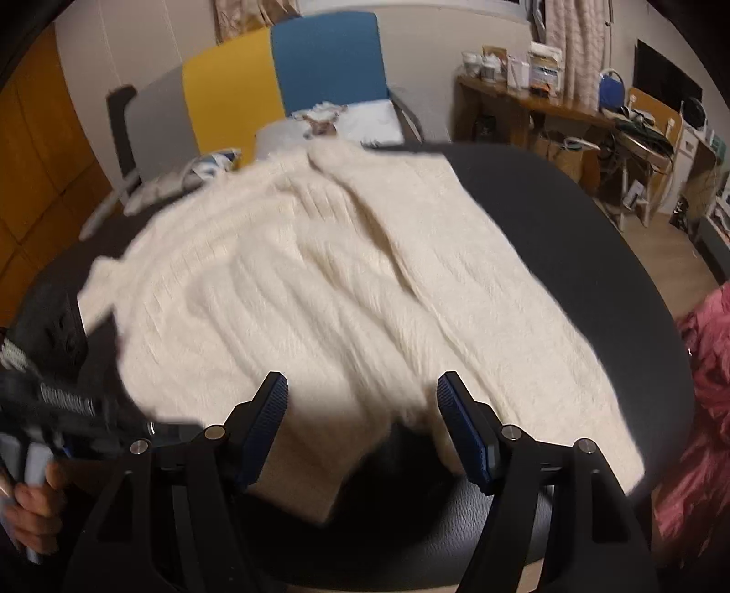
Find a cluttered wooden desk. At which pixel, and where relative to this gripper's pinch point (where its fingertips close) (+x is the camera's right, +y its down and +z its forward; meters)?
(548, 110), offset (0.573, -0.627, 0.415)

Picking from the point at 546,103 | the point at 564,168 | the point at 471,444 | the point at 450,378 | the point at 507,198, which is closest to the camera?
the point at 471,444

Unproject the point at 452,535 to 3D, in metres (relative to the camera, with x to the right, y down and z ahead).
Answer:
(0.050, 0.122, 0.105)

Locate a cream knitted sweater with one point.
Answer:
(347,283)

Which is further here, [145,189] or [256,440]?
[145,189]

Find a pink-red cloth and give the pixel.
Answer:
(703,388)

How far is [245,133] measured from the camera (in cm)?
84.8

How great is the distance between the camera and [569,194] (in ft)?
0.886

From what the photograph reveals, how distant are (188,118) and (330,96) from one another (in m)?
0.583

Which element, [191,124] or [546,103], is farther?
[191,124]

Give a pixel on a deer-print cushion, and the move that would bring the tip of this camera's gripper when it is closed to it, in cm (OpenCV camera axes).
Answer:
[338,121], offset (-6.0, -56.7, 55.6)

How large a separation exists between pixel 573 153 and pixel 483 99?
0.536 m

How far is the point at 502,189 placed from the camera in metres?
0.284

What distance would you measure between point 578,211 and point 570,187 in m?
0.063

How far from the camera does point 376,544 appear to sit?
108 mm

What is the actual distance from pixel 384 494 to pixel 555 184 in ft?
1.312

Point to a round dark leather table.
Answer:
(607, 274)

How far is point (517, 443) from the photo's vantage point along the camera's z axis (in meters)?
0.066

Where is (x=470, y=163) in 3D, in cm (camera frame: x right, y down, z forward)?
(15.3, -19.3, 32.7)

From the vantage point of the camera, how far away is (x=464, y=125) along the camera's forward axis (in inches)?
41.35

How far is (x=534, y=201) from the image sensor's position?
0.869 ft

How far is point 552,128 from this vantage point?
0.615 m
